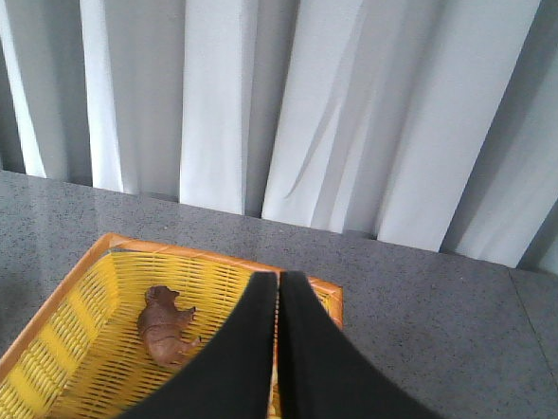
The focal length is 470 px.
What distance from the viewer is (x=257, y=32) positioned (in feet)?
1.874

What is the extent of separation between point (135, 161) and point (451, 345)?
1.661ft

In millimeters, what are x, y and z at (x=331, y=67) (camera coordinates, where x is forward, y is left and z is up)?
(557, -63, 171)

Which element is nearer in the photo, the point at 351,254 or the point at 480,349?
the point at 480,349

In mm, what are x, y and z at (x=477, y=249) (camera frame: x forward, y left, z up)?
(724, -304, -61)

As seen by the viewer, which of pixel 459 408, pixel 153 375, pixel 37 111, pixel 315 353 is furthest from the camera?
pixel 37 111

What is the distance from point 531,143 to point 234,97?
1.276ft

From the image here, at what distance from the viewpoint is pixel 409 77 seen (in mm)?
601

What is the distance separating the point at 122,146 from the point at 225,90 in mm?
183

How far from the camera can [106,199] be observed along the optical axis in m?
0.709

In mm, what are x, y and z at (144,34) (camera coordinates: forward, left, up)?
(598, 174, 226)

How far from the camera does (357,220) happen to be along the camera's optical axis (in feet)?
2.433

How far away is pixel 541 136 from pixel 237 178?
1.336ft

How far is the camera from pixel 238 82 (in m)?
0.590

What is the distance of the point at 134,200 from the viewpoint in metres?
0.717

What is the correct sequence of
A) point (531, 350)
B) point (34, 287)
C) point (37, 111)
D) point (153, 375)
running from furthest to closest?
point (37, 111) → point (531, 350) → point (34, 287) → point (153, 375)

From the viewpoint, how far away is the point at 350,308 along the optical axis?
611mm

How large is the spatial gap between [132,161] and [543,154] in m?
0.569

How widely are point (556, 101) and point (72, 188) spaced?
26.65 inches

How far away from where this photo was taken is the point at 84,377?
1.534 feet

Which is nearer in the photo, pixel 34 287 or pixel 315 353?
pixel 315 353

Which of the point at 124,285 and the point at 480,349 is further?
the point at 480,349

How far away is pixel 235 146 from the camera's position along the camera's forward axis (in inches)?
25.53
